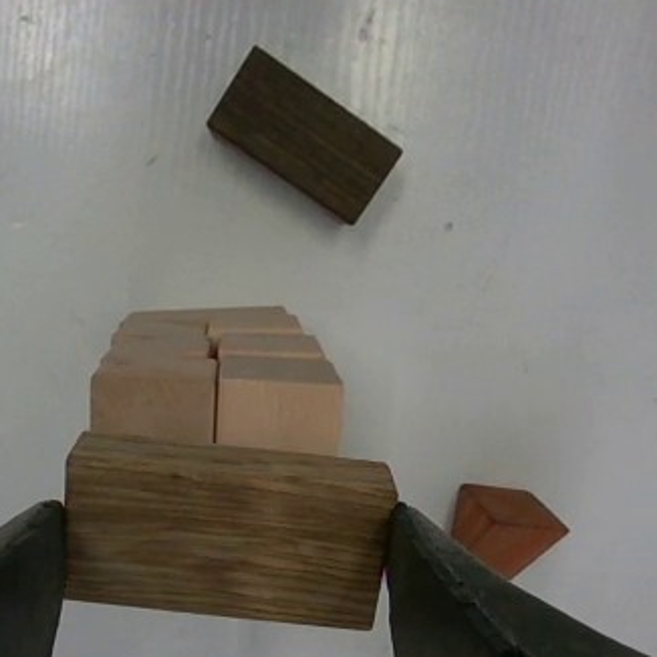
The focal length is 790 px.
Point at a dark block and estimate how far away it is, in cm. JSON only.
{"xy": [271, 113], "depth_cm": 25.9}
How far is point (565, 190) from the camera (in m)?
0.29
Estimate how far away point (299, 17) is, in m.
0.28
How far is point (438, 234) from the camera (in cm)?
29.8
